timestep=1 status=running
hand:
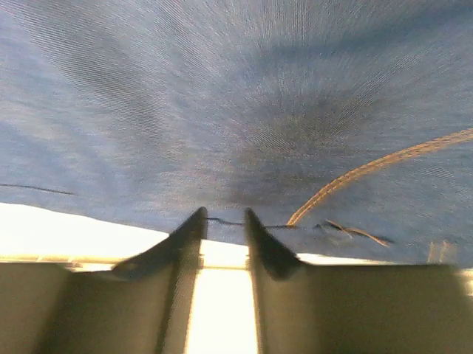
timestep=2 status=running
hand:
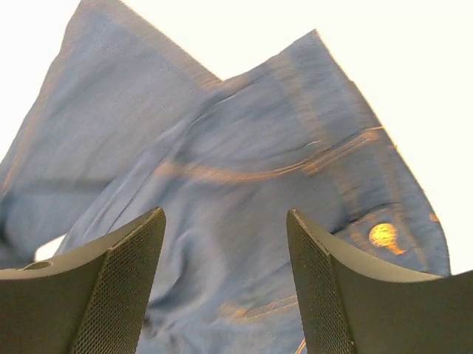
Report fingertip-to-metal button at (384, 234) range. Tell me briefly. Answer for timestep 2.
Close to 0.197 meters.
